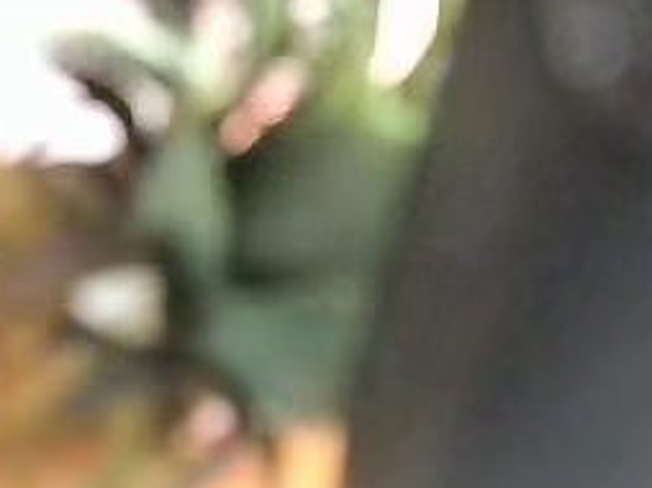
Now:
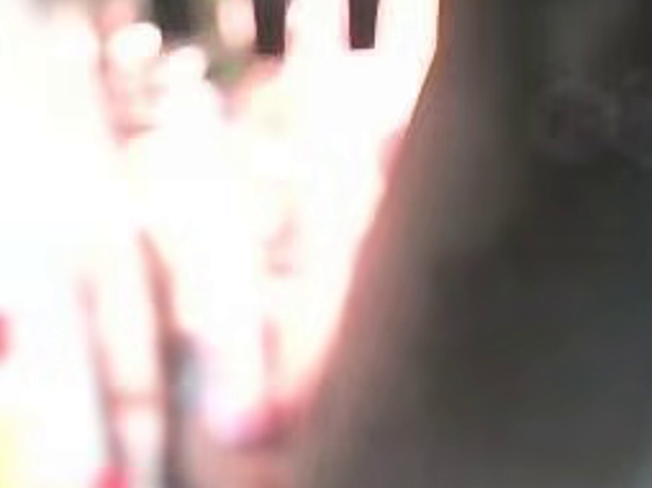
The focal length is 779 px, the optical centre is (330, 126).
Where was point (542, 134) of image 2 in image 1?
on the gripper
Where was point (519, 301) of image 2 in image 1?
on the gripper
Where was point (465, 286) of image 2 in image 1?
on the gripper
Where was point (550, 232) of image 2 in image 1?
on the gripper
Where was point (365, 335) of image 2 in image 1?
moved
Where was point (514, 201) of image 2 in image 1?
on the gripper
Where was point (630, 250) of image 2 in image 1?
on the gripper
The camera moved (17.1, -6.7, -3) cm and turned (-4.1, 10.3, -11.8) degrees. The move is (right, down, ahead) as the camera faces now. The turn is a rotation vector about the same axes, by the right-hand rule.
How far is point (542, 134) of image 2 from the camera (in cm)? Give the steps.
In image 1: it moves with the camera, so can't triangulate
Depth ≈ 6.0 cm
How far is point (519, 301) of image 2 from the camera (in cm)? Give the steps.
In image 1: it moves with the camera, so can't triangulate
Depth ≈ 6.8 cm
